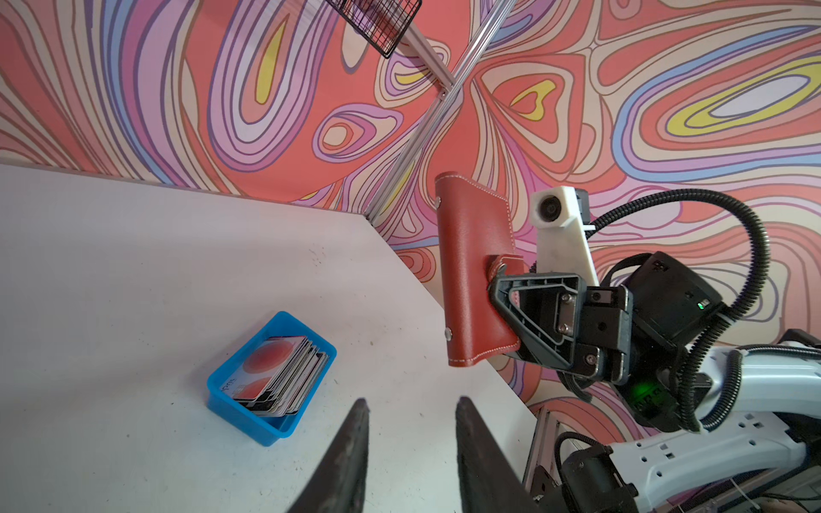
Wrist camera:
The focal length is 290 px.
where is the red card holder seen at (477, 246) relative to the blue tray seen at (266, 430) in camera left/right, up/down, forward/back terms?
right 181 millimeters, up 163 millimeters and back 97 millimeters
Is the blue tray seen at (266, 430) too wide to fit between the fingers when they open to 40 millimeters? (yes/no)
yes
